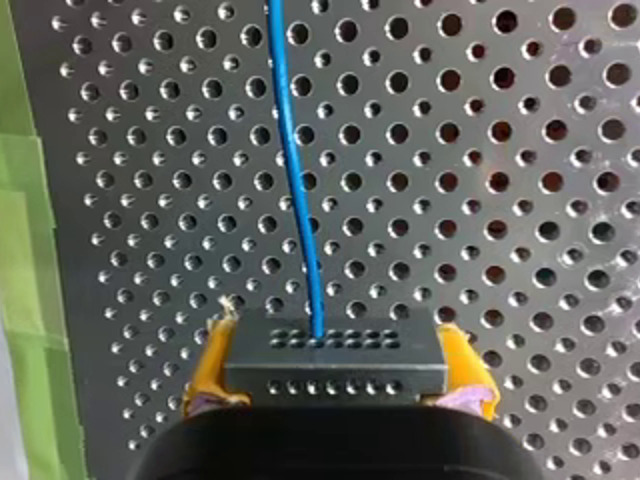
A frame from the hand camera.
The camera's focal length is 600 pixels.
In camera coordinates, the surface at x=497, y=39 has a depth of 22.8 cm.
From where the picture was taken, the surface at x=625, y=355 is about 25.2 cm away.
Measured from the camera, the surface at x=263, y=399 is 11.2 cm away.
